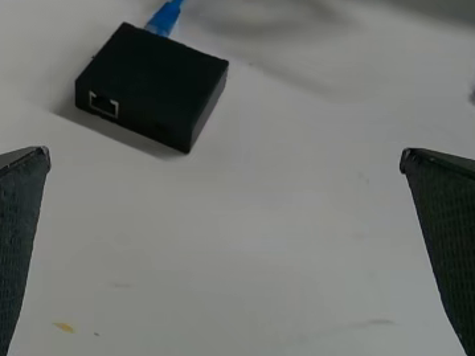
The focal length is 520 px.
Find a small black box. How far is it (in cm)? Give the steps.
Pixel: (147, 82)
Opposite edges: (92, 59), (210, 109)
Apparent span = √((210 - 92)² + (109 - 59)²) = 128 px
Actual span ≈ 5.4 cm
Depth = focal length · actual span / apparent span = 520 · 5.4 / 128 = 21.9 cm
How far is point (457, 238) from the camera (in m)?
0.084
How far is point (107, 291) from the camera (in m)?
0.173
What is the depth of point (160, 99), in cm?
21.1
